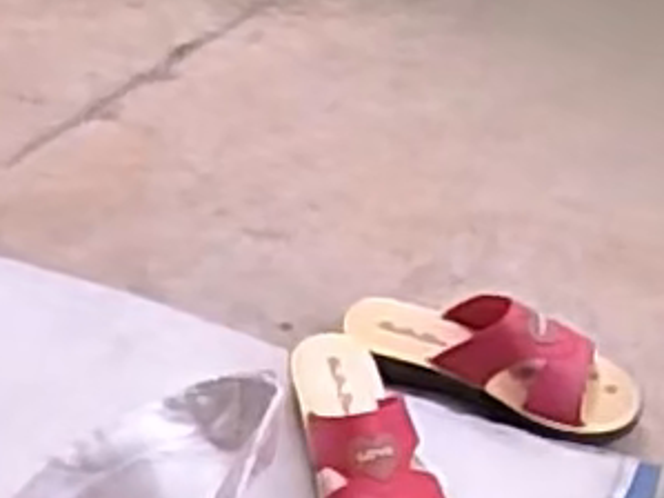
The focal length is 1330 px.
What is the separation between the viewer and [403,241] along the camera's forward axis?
1.191m

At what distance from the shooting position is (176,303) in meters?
1.124

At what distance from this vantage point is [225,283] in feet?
3.791

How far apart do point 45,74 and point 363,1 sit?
37.7 cm

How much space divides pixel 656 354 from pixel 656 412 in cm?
6.7

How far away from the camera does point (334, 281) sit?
3.806ft

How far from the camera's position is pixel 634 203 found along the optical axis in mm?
1239

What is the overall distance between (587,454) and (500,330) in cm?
10.9

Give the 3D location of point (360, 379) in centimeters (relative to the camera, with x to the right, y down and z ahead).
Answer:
(2.2, 9.9, 102.0)

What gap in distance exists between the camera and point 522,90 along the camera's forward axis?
1.419 metres

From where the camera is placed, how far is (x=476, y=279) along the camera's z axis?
1149mm

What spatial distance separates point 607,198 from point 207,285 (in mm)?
384

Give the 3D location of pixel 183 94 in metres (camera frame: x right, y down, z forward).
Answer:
(-0.154, -0.160, 1.366)

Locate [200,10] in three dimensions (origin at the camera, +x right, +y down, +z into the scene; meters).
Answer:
(-0.150, -0.274, 1.510)

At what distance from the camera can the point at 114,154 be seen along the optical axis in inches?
50.16

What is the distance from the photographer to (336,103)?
52.77 inches

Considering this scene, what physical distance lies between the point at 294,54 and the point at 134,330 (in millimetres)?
459

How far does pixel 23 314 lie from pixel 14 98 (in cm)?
36.6
